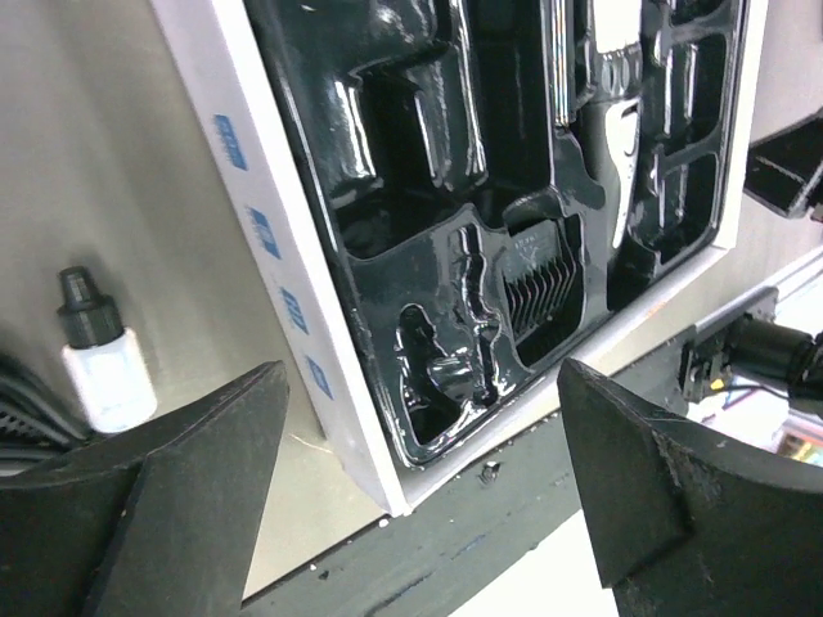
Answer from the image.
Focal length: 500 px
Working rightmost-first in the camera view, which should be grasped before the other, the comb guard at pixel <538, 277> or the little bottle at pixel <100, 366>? The comb guard
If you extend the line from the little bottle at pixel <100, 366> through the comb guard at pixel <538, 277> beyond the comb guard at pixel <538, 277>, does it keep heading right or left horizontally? Right
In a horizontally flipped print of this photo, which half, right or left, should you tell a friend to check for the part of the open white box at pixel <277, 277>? Right
